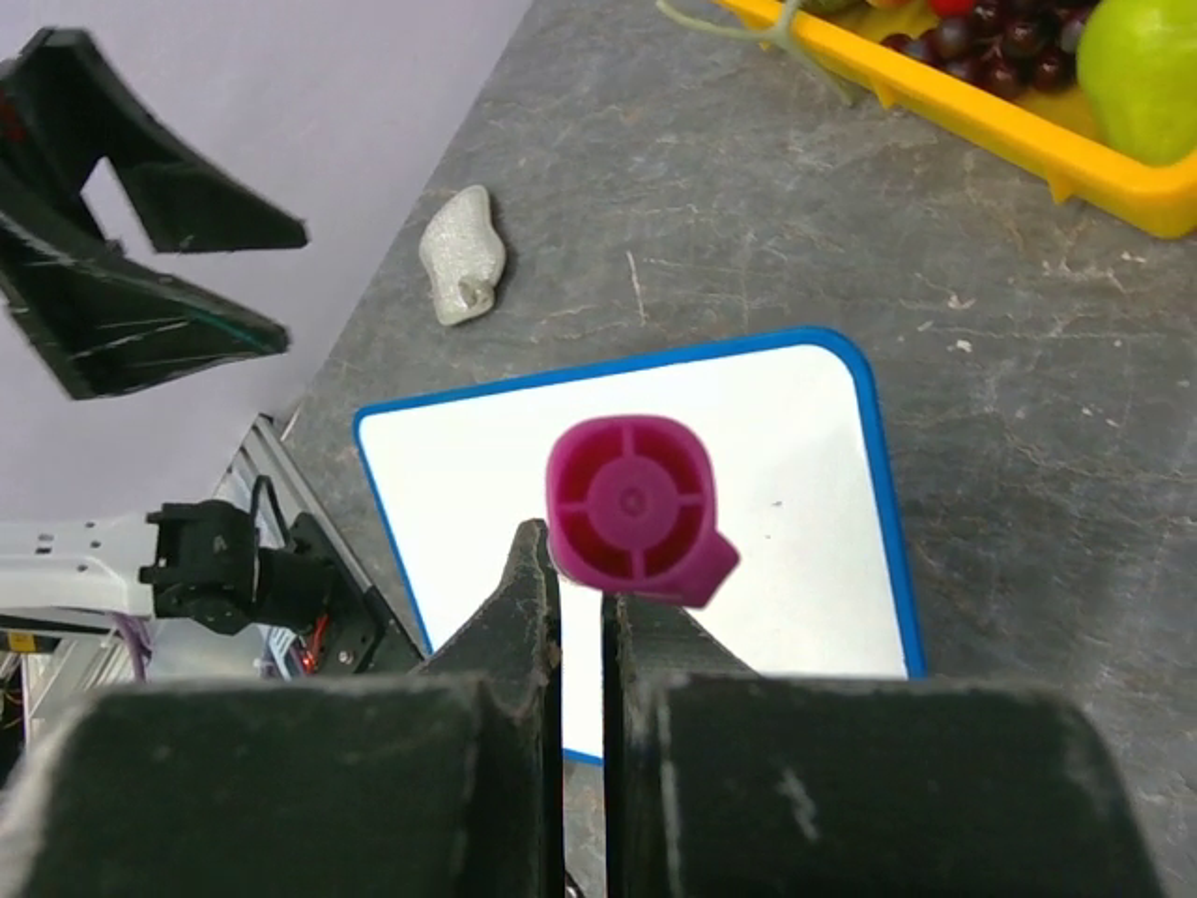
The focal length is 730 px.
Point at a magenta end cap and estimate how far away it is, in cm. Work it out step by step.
Pixel: (629, 477)
Opposite edges: (548, 511), (715, 511)
Size in pixels = 715 - 548 = 167 px
Real size ≈ 1.8 cm
Depth = focal length × real size / size in pixels = 730 × 1.8 / 167 = 7.9 cm
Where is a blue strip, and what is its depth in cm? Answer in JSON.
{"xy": [825, 337], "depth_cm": 23.8}
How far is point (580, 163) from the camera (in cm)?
61.1
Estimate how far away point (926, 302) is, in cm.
37.8
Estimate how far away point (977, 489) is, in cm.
33.4
